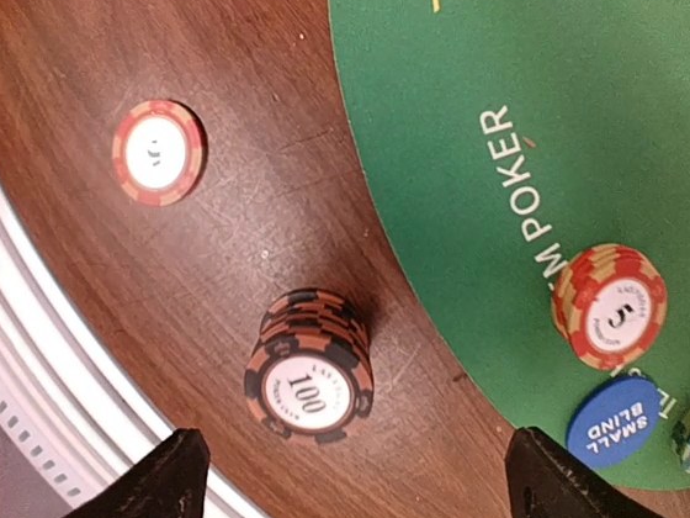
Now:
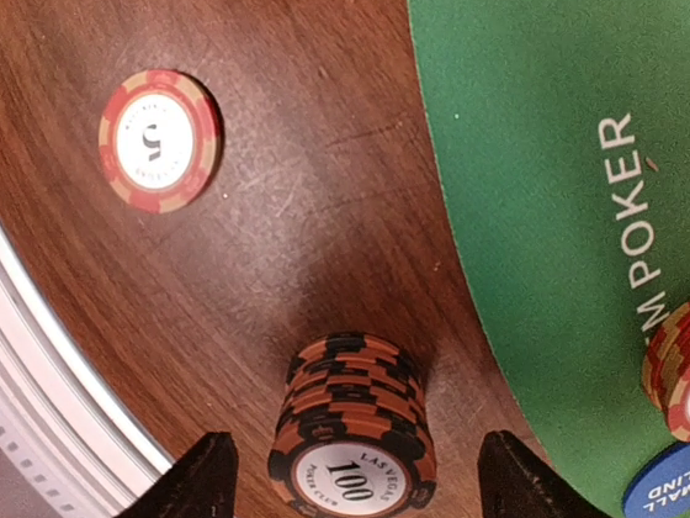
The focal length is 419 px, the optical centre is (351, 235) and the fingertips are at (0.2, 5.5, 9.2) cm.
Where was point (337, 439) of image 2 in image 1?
[293, 353]
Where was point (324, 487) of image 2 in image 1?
[288, 401]
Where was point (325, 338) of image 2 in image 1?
[287, 294]
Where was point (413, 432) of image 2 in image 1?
[349, 347]
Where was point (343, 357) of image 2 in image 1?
[299, 304]
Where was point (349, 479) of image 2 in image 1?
[305, 391]
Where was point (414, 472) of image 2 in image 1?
[354, 381]
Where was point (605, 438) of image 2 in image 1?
[533, 376]
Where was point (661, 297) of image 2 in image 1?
[556, 248]
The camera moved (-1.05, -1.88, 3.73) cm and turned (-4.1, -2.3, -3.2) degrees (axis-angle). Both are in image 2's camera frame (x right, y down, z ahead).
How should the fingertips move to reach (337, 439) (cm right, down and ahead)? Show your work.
In image 1: (293, 353)
Lens distortion: too large to triangulate
Depth by eye ≈ 8.1 cm
Right of the camera ≈ -0.3 cm
Down from the camera ≈ 4.3 cm
Offset = (right, down, depth) - fingertips = (-0.3, 4.3, 8.1) - (0.2, 5.5, 9.2) = (-0.5, -1.2, -1.1) cm
Is that point where the fingertips would close? maybe
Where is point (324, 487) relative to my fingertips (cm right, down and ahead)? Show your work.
In image 1: (288, 401)
Lens distortion: too large to triangulate
Depth by eye ≈ 8.6 cm
Right of the camera ≈ -0.6 cm
Down from the camera ≈ 5.9 cm
Offset = (right, down, depth) - fingertips = (-0.6, 5.9, 8.6) - (0.2, 5.5, 9.2) = (-0.8, 0.4, -0.6) cm
Is that point where the fingertips would close? yes
